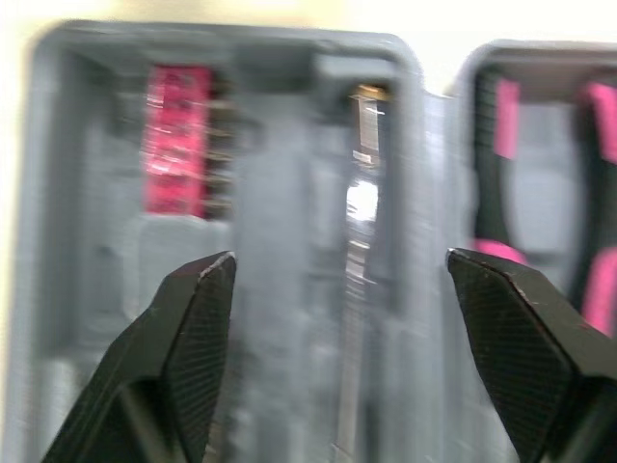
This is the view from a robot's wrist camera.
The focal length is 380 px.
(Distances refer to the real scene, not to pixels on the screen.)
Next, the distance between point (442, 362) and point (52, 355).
115 millimetres

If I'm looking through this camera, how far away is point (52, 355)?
109 millimetres

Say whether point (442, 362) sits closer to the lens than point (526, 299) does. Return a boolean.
false

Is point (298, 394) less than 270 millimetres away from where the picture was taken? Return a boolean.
true

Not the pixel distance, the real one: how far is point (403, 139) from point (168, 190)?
73 millimetres

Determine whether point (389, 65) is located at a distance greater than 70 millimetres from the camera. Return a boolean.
true

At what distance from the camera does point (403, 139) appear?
115 millimetres

